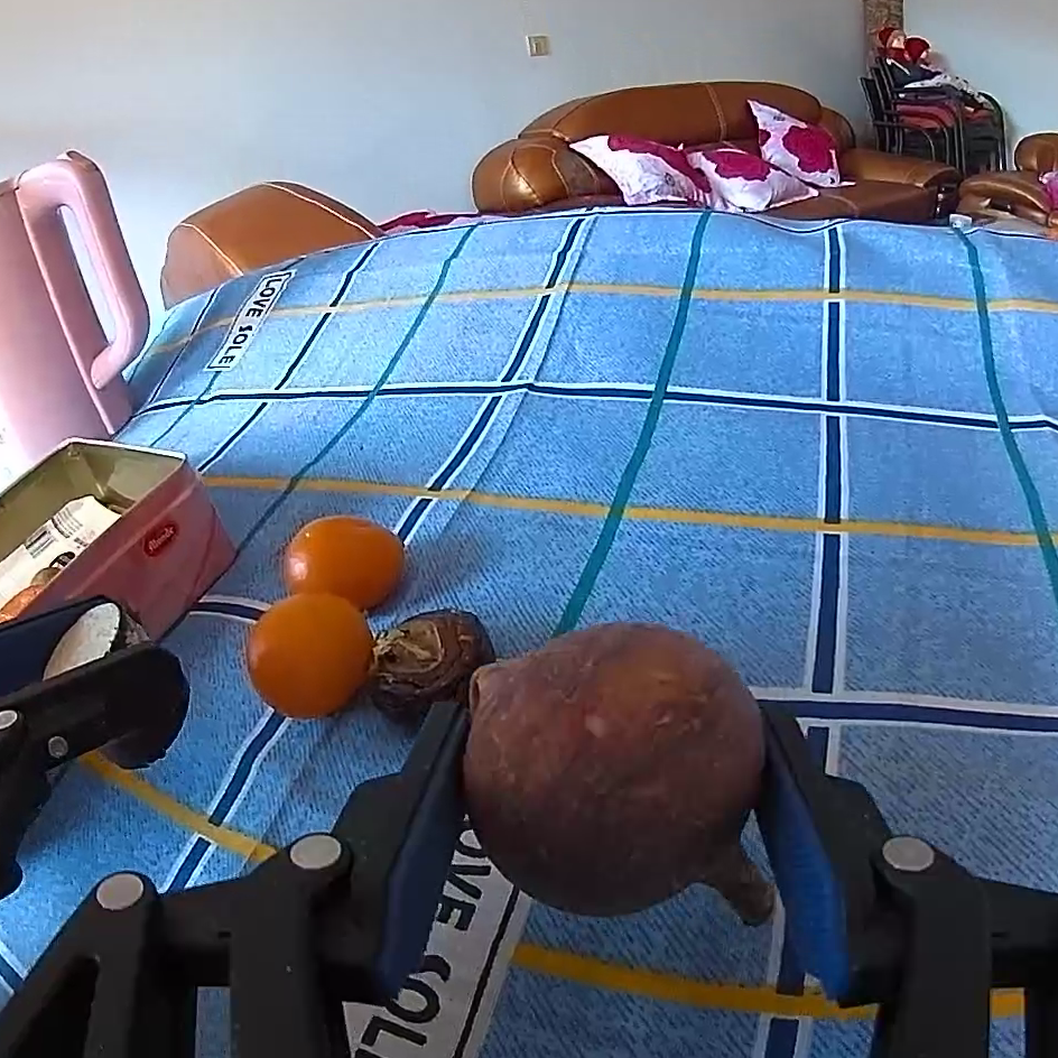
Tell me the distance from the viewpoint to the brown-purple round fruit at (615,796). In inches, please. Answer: 3.4 in.
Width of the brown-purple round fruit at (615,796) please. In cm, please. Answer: 4.3 cm.
